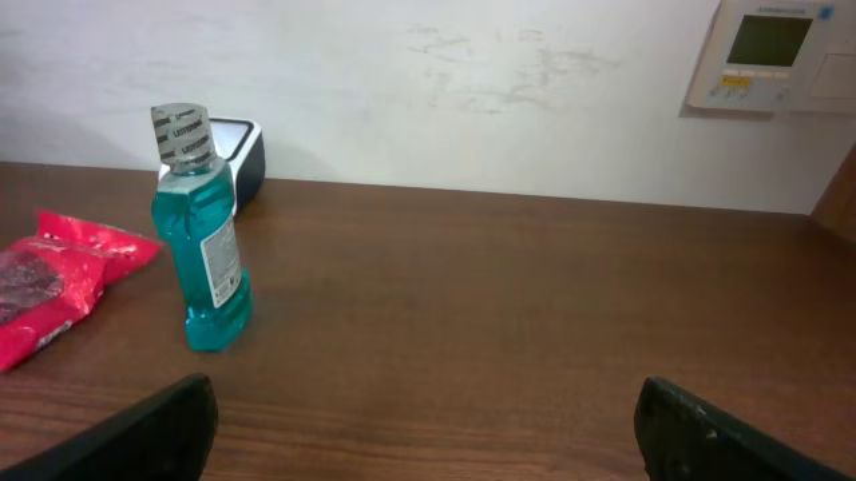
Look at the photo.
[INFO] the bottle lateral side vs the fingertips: Left
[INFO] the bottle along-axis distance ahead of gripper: 185mm
